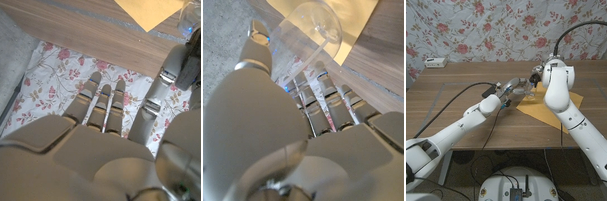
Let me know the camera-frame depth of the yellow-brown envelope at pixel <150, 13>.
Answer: Somewhere near 29.1 centimetres.
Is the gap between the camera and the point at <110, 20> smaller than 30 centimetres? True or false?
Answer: False
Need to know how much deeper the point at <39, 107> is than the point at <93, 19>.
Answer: By about 26.5 centimetres.
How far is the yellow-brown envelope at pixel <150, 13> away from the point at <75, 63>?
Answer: Roughly 45.9 centimetres.
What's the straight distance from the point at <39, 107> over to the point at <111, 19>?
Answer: Looks like 50.6 centimetres.
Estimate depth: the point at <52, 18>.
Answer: It's roughly 50.3 centimetres from the lens.
